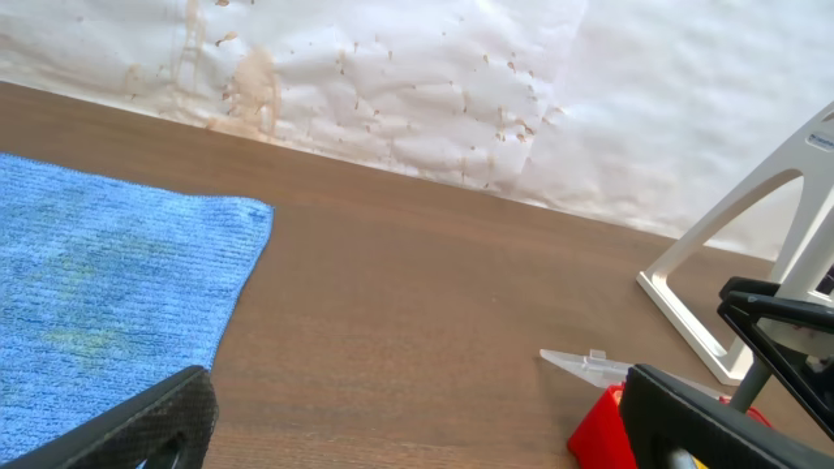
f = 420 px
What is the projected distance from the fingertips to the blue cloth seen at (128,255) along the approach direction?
Around 19.9 cm.
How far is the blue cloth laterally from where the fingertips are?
Left 23.2 cm.
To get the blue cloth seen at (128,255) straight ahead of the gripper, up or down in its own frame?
Down.
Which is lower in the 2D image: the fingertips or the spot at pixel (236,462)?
The spot at pixel (236,462).
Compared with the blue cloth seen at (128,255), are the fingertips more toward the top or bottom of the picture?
Bottom.
